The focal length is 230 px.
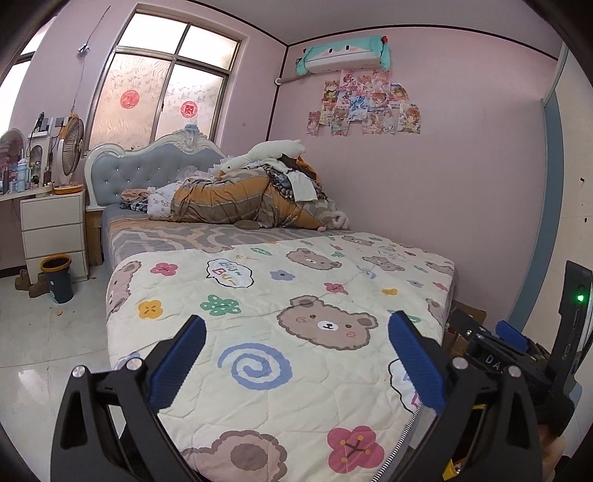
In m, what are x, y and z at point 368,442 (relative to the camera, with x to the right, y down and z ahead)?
(0.098, 0.258, 0.218)

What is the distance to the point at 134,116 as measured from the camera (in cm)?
146.8

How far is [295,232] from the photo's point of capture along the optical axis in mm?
1581

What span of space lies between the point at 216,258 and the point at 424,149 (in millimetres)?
1750

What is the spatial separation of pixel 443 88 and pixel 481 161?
28.24 inches

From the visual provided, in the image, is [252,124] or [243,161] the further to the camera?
[252,124]

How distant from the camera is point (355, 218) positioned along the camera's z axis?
2015mm

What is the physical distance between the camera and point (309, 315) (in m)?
0.533

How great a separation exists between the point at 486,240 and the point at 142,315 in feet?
6.513

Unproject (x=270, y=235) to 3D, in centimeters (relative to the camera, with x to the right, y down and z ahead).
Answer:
(-16.2, -10.3, 136.8)

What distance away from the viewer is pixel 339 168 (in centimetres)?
206.1

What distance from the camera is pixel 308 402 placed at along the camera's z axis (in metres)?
0.277

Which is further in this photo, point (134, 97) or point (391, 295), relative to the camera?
point (134, 97)

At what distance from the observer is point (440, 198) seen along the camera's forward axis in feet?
4.922

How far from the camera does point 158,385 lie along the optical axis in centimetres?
6.1

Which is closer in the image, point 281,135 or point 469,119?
point 469,119

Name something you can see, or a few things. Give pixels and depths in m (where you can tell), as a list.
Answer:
- white nightstand (54,230)
- fan (70,148)
- bear-print quilt (297,297): 0.613 m

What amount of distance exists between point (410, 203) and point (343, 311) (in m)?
1.475
